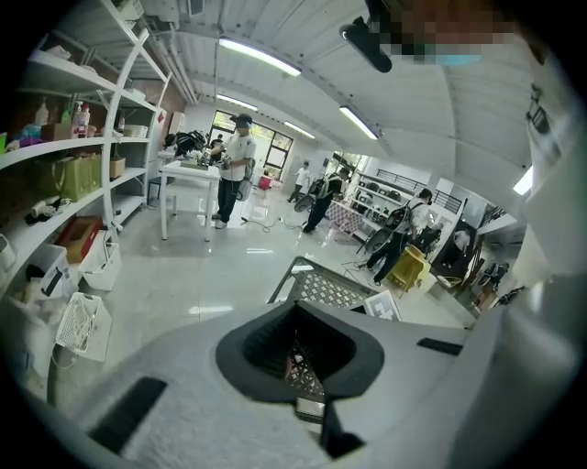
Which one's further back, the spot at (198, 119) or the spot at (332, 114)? the spot at (198, 119)
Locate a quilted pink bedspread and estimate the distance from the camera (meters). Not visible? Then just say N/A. N/A
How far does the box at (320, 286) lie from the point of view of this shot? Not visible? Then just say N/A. approximately 0.62 meters
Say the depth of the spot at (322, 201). approximately 2.65 meters
